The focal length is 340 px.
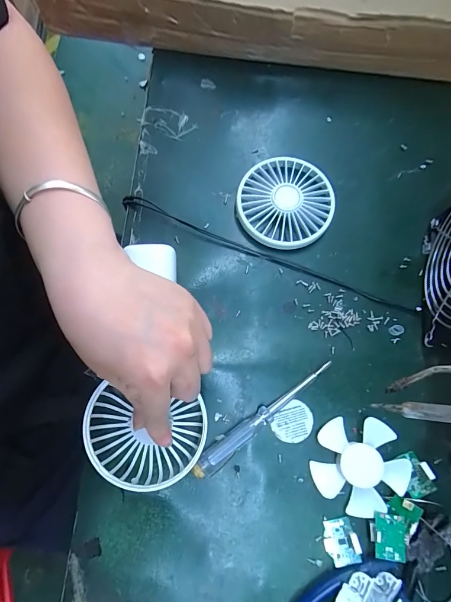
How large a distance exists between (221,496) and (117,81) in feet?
4.436

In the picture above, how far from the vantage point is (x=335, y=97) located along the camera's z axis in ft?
1.218

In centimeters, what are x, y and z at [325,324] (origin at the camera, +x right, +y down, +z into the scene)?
(8.6, 2.2, 30.0)

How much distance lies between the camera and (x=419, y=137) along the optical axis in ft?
1.170

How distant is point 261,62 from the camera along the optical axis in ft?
1.224

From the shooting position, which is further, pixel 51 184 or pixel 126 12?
pixel 126 12

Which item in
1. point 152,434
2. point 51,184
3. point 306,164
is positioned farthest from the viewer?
point 306,164

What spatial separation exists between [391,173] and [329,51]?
0.424 ft

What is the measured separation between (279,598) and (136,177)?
0.371m

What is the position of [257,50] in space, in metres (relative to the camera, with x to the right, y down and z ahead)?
(0.030, -0.243, 0.359)

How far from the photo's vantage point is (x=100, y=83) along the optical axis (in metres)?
1.230

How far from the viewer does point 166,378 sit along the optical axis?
0.201 meters

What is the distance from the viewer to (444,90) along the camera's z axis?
0.379 metres

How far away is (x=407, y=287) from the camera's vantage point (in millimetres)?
316

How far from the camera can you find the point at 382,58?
35.3cm

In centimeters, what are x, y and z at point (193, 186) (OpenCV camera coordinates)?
(-3.2, -10.7, 33.2)

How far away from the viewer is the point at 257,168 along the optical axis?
1.066ft

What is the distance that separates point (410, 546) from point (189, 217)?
1.029 ft

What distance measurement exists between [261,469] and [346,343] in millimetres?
127

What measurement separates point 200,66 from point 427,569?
478 mm

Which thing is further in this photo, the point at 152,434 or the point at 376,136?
the point at 376,136

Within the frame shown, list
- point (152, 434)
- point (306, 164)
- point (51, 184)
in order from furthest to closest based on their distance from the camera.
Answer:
1. point (306, 164)
2. point (152, 434)
3. point (51, 184)

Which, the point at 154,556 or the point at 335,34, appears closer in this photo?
the point at 154,556
